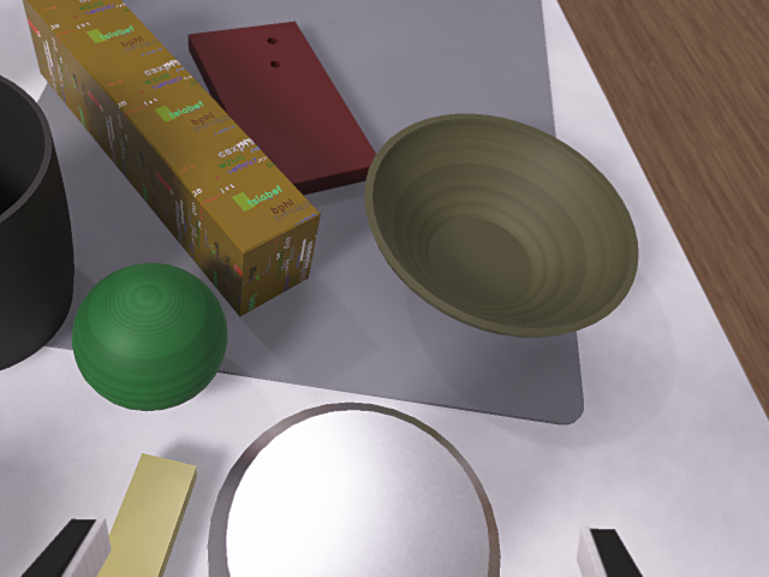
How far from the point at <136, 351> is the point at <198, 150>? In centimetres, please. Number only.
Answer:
10.0
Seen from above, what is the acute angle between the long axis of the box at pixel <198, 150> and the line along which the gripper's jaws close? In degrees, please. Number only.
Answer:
48
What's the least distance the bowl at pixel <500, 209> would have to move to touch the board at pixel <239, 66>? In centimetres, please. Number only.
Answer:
2.0
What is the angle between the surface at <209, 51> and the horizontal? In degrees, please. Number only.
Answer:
0
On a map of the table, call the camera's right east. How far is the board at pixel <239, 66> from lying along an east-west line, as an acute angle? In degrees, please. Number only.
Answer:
64
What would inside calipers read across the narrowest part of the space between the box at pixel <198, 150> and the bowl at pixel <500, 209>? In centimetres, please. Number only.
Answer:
2.3
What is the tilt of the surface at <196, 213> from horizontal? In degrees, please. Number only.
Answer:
90
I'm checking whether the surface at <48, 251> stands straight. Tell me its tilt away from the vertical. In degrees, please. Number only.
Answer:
2
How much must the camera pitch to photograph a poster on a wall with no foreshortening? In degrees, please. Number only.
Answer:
54
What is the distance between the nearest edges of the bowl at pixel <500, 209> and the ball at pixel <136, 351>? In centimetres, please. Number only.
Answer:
7.1
